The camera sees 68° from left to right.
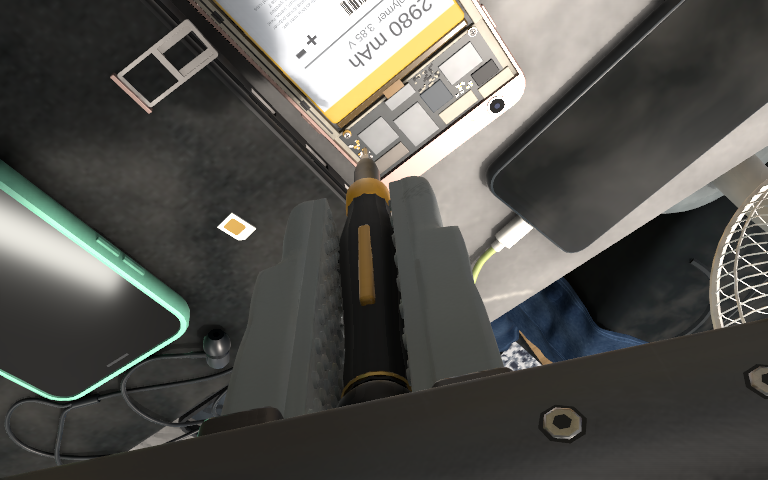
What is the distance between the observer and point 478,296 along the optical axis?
0.098 meters

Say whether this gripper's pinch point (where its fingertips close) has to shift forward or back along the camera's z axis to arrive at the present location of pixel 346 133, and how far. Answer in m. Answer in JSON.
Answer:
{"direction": "forward", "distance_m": 0.071}

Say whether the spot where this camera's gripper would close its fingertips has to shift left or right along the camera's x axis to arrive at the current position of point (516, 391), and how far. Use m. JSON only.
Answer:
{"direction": "right", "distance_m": 0.019}

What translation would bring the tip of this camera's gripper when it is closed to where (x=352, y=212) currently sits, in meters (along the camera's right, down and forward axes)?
(-0.004, -0.002, 0.000)

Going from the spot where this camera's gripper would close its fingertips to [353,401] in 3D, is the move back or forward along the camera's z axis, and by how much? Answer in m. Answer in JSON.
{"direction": "back", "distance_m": 0.058}

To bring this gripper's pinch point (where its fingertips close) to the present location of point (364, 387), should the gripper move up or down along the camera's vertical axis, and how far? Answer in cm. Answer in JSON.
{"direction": "down", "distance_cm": 3.0}

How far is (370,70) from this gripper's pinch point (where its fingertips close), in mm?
82

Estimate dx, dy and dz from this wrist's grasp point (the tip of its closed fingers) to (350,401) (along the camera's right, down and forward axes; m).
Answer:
(-0.001, 0.032, -0.057)

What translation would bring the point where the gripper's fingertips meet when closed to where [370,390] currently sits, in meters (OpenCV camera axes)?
(0.002, 0.031, -0.057)

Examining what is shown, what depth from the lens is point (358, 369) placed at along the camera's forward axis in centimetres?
10.3

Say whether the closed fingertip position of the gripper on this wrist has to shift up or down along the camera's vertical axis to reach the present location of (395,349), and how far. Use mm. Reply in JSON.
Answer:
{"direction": "down", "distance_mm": 26}

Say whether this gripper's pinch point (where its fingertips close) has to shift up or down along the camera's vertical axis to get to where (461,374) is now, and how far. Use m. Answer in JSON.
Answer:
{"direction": "down", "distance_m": 0.025}

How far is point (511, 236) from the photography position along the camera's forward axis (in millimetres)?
274

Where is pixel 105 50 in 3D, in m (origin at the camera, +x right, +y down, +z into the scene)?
(-0.087, -0.059, 0.176)

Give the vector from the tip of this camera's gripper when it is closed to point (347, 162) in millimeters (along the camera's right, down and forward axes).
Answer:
(-11, -28, 88)

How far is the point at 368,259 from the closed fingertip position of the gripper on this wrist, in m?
0.026

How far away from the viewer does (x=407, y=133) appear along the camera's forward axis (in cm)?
23.0
